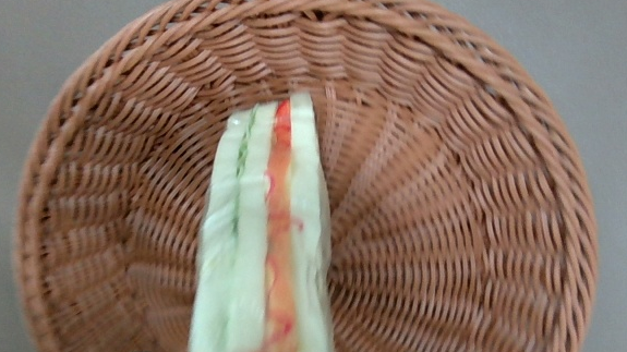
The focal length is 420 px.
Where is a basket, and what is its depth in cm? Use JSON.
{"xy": [482, 155], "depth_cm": 22.0}
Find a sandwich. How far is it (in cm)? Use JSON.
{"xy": [265, 274], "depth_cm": 15.4}
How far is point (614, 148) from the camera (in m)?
0.237
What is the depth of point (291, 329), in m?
0.146
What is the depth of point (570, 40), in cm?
22.6
